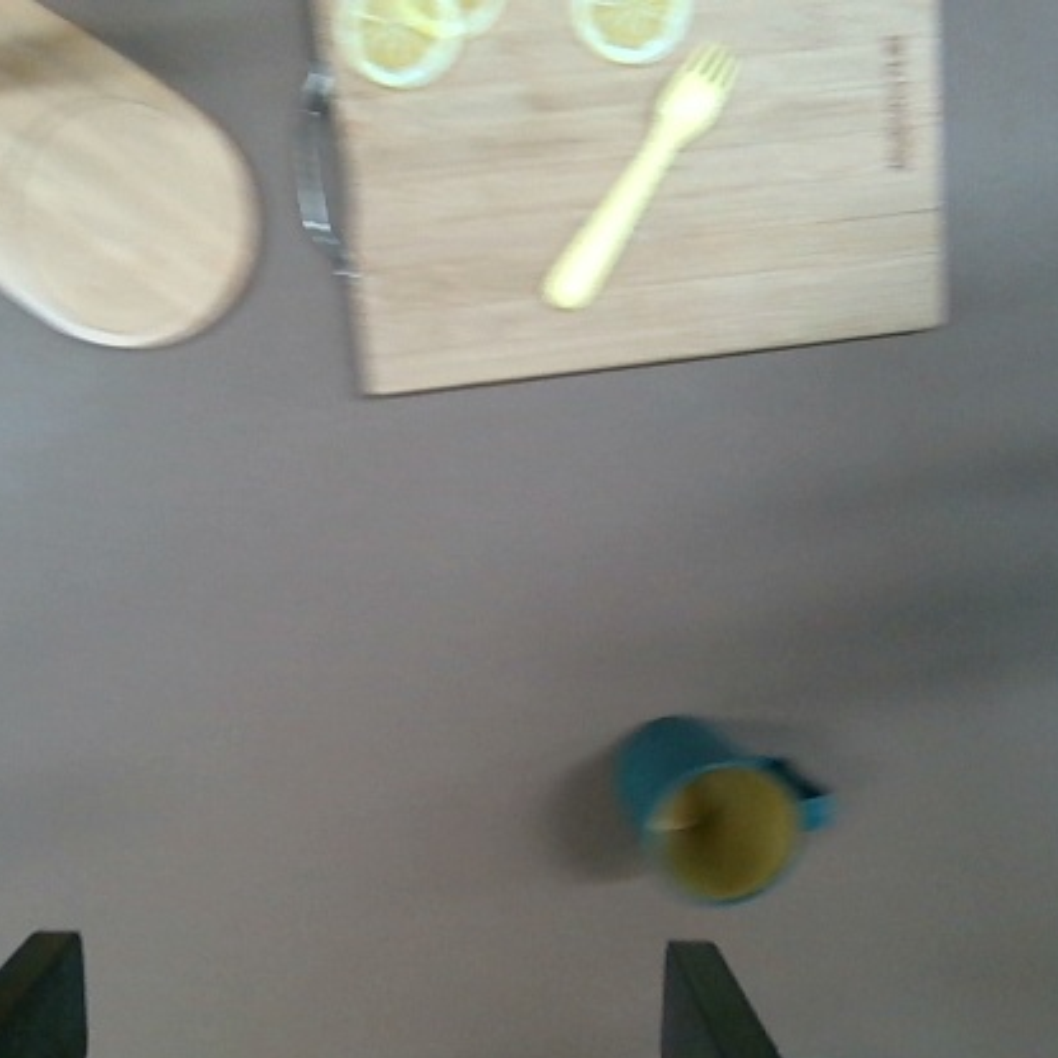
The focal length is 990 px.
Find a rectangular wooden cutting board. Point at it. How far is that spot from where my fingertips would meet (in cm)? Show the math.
Where the fingertips would meet: pixel (375, 994), depth ≈ 16.4 cm
Rectangular wooden cutting board: pixel (812, 230), depth ≈ 54.5 cm
Ahead = object depth − fingertip depth = 54.5 − 16.4 = 38.1 cm
Right of the fingertips ≈ 21.9 cm
Down from the fingertips ≈ -28.0 cm
Total distance = √(ahead² + right² + down²) = √(38.1² + 21.9² + (-28.0)²) = 52.1 cm
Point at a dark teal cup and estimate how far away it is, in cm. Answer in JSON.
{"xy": [715, 817], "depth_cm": 57.9}
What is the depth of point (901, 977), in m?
0.649
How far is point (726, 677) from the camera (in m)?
0.605
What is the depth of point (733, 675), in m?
0.605
